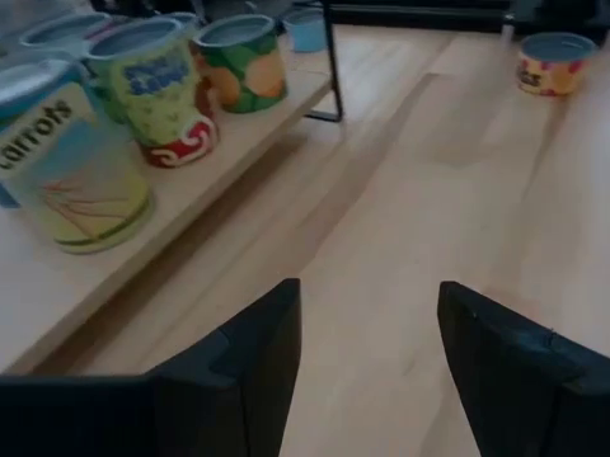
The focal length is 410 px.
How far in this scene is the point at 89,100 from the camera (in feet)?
0.76

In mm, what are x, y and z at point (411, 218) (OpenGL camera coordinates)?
(77, 7, -293)

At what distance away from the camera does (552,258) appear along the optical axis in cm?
24.4

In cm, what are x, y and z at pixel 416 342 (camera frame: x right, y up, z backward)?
(6.3, -6.4, -22.5)

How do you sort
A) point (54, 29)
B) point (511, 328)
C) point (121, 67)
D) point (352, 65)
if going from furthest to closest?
point (352, 65)
point (54, 29)
point (121, 67)
point (511, 328)

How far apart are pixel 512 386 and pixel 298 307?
0.152ft

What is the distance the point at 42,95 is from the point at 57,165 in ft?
0.12

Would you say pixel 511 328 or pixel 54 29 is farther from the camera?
pixel 54 29

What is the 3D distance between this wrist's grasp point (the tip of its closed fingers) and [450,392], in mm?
125

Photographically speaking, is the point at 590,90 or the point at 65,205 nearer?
the point at 65,205

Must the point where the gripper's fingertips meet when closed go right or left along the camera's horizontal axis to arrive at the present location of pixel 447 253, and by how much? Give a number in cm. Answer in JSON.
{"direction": "right", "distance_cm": 7.5}

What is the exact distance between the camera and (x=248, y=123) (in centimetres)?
34.3

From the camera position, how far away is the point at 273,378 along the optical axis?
77 millimetres

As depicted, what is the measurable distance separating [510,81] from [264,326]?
1.398 ft

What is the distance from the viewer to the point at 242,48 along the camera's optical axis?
0.32 metres

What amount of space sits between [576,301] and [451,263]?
0.07m

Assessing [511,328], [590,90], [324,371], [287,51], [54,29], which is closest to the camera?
[511,328]

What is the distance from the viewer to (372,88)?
1.454 ft

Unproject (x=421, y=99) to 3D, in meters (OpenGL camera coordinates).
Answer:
(0.118, 0.130, -0.408)

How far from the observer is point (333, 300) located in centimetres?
25.7

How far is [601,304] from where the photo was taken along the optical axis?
0.22 m

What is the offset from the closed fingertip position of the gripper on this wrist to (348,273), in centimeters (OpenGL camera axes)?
(0.9, -0.9, -16.1)

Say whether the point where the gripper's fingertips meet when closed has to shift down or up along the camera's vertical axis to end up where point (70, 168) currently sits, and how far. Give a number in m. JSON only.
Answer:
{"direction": "up", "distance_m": 0.052}

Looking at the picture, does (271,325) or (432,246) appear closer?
(271,325)

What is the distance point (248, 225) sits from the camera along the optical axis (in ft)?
1.06

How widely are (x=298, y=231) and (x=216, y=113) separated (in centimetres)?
13.8
